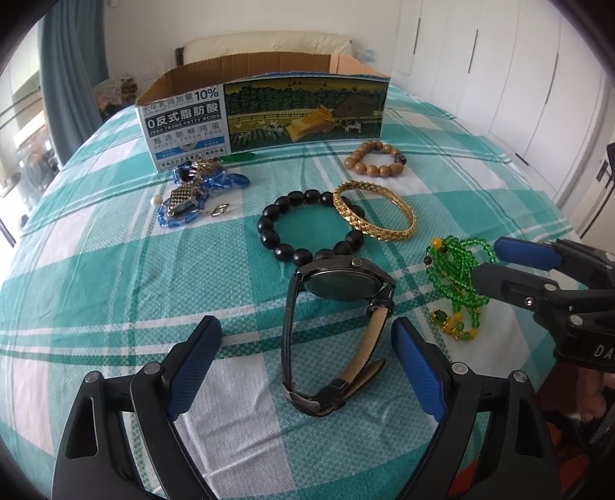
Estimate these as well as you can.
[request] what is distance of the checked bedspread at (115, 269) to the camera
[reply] Its depth is about 13.4 centimeters.
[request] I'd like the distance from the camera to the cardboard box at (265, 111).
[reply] Estimated at 20.3 centimeters.
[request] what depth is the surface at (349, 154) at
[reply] I'd estimate 23.8 centimeters.
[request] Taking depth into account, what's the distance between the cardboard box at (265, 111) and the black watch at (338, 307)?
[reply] ~19.6 centimeters
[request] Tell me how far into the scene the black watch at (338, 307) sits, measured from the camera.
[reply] Looks like 12.8 centimeters.
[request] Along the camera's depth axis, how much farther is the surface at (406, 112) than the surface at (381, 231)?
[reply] by 23.1 centimeters
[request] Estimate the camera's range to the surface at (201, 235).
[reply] It's about 15.6 centimeters away.
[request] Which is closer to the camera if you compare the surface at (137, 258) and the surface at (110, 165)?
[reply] The surface at (137, 258) sits closer.
